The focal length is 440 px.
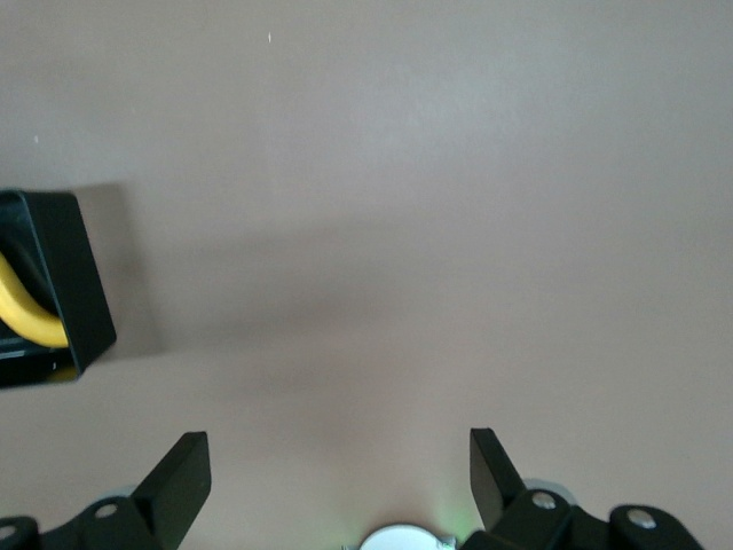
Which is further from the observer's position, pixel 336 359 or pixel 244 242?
pixel 336 359

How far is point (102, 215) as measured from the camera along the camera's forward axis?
23.74 inches

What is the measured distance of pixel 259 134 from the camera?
571 mm

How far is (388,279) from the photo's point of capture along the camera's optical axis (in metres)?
0.616

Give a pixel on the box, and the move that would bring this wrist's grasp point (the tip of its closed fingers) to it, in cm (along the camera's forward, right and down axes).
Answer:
[72, 288], offset (38.9, -36.3, -4.5)

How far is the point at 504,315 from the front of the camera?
62.5 centimetres

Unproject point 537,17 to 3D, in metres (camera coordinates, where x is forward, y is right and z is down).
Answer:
(0.530, 0.203, -0.313)

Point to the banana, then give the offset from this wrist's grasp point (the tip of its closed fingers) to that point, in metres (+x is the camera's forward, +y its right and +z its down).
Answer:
(25,313), offset (0.410, -0.438, -0.012)

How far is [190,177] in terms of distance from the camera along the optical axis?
23.12 inches

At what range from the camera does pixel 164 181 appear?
59.0 cm

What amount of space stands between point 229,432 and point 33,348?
306mm

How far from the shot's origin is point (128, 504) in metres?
0.107

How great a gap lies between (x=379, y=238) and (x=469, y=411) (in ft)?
0.967

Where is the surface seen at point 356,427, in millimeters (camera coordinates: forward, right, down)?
(676, -19, 231)

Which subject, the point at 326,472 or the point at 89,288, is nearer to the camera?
the point at 89,288

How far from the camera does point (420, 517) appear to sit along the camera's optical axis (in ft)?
2.344

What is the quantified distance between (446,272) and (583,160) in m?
0.227

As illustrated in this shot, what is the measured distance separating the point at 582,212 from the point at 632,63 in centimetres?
18.7
